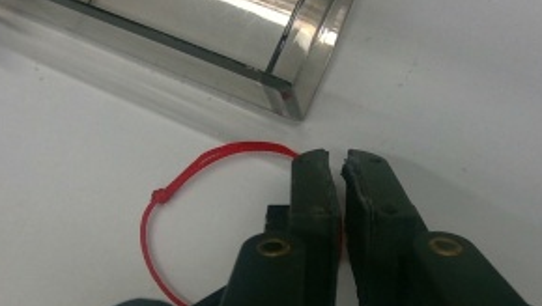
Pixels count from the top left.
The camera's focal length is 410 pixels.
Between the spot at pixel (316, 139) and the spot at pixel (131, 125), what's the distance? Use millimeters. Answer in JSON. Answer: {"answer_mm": 55}
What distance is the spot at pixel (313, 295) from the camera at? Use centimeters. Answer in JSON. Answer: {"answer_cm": 7.0}
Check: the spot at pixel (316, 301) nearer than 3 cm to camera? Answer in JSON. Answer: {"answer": false}
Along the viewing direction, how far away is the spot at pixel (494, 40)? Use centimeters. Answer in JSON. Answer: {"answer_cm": 11.4}
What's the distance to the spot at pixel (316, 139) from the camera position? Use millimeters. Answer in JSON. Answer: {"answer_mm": 115}
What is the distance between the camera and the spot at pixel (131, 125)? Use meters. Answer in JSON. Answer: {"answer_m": 0.125}
